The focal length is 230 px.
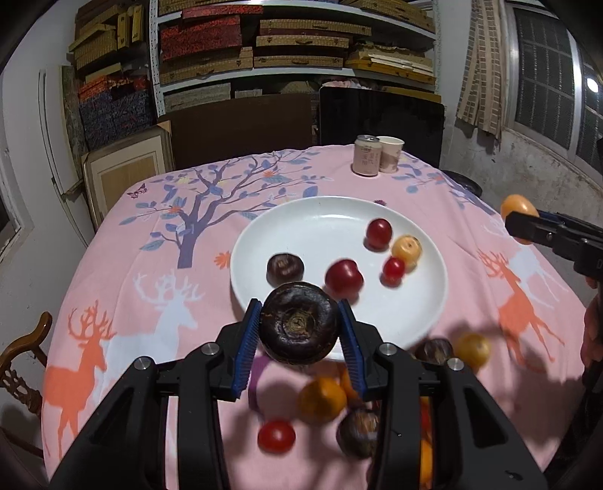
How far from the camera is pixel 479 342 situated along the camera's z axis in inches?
6.44

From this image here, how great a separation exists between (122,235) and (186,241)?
0.509ft

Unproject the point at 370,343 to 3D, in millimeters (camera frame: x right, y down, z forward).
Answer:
(28, 37, 82)

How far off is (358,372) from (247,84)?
146.0 cm

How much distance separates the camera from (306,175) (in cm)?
50.6

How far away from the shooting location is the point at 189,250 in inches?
12.60

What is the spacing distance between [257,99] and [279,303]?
1337 millimetres

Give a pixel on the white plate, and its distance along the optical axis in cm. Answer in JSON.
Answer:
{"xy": [302, 215], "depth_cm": 34.6}

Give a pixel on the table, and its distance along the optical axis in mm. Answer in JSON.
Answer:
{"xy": [113, 287], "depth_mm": 246}

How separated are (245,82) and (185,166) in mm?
603

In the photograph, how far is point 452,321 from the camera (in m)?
0.217

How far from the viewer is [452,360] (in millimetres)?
63

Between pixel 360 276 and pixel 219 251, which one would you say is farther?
pixel 219 251

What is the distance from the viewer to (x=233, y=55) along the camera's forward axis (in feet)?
2.929

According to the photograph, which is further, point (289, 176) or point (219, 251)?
point (289, 176)

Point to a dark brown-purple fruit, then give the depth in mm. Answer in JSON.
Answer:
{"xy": [300, 322], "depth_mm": 106}

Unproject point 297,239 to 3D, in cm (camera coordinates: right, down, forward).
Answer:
(-0.1, -1.2, 32.2)

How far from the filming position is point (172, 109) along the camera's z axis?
40.18 inches

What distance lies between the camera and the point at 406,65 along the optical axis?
106.3 centimetres

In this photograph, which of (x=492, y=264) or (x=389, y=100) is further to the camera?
(x=389, y=100)
